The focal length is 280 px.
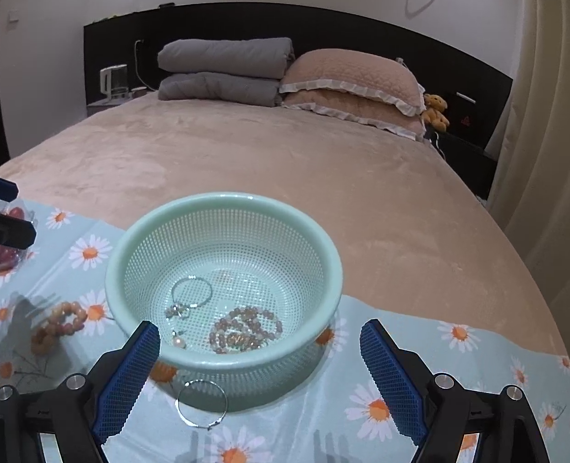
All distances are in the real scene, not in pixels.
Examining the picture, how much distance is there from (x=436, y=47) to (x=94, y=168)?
176.7 centimetres

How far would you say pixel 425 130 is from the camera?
114.9cm

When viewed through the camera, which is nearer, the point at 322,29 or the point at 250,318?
the point at 250,318

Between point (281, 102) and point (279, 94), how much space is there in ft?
0.131

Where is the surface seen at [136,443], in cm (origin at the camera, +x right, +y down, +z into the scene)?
(-11.6, 17.1, 15.5)

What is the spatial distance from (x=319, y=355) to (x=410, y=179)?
1.958 ft

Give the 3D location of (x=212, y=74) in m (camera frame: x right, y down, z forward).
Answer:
(-0.320, -0.743, 1.149)

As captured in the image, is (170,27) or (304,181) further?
(170,27)

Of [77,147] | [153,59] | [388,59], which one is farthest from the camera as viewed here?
[153,59]

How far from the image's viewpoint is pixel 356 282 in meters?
0.343

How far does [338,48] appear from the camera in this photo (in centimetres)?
122.2

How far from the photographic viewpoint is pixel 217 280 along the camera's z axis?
1.016 feet

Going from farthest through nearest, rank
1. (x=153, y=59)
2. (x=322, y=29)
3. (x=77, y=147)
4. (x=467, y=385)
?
(x=153, y=59) → (x=322, y=29) → (x=77, y=147) → (x=467, y=385)

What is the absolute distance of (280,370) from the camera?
23.2 centimetres

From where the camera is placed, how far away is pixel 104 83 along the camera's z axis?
4.257 feet

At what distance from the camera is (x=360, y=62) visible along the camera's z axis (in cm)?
111.4

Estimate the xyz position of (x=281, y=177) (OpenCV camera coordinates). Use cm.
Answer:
(-0.7, -10.8, 55.4)

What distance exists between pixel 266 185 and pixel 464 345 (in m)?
0.416

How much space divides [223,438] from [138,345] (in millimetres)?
156

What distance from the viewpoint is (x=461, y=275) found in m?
0.389

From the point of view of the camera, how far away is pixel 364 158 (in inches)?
29.80

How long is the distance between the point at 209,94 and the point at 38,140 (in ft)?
4.613

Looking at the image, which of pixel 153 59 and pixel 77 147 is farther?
pixel 153 59
